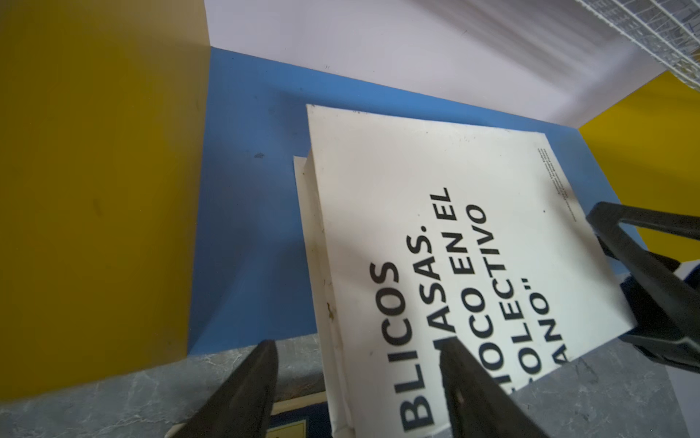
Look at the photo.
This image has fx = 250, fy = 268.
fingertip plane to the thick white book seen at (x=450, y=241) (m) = 0.06
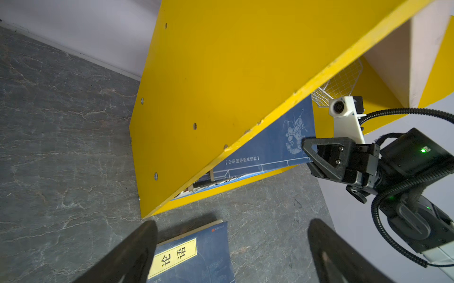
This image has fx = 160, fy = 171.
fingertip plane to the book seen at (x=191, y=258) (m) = 0.12
